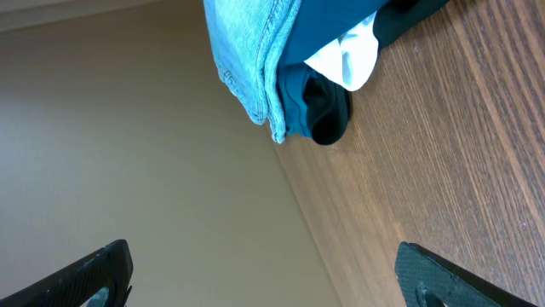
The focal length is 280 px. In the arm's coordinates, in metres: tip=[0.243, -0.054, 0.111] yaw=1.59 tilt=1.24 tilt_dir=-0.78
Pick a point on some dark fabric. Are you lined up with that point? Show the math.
Dark fabric: pixel (400, 15)
Going straight down, the gripper lands at: (530, 123)
Offset right in the picture ≈ -0.075 m
Offset up in the picture ≈ 0.000 m
Picture right, in the arm's axes = (cos(yaw), sin(yaw)) = (cos(1.59), sin(1.59)) = (-0.019, 1.000)
Picture up, in the arm's axes = (-sin(yaw), cos(yaw)) = (-1.000, -0.019)
Move = offset right · picture right + offset up · picture up = -0.075 · (-0.019, 1.000) + 0.000 · (-1.000, -0.019) = (0.001, -0.075) m
New position = tip + move = (0.243, -0.054) + (0.001, -0.075) = (0.244, -0.129) m
Distance to move = √(0.001² + (-0.075)²) = 0.075 m
Lined up (within 0.02 m)? 0.075 ≥ 0.02, so no
